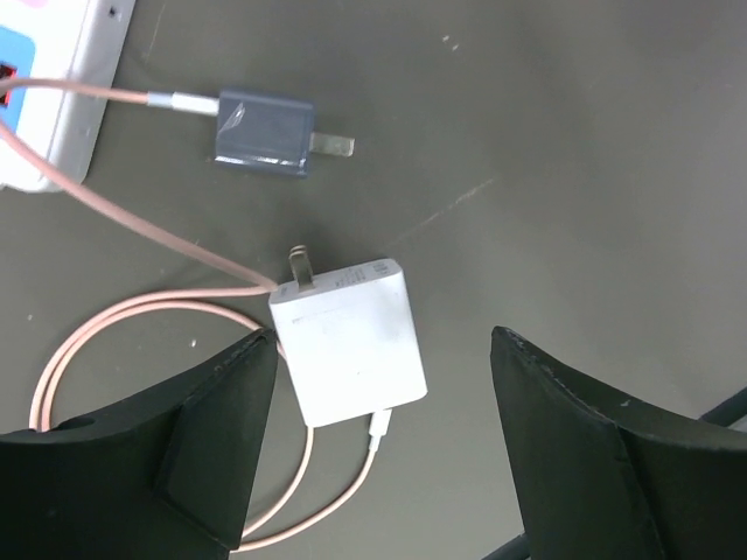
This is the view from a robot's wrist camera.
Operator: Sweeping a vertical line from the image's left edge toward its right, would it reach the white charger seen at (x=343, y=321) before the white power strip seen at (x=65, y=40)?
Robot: No.
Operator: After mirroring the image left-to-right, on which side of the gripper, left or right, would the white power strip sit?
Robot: Right.
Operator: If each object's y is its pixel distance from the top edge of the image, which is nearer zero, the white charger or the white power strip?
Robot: The white power strip.
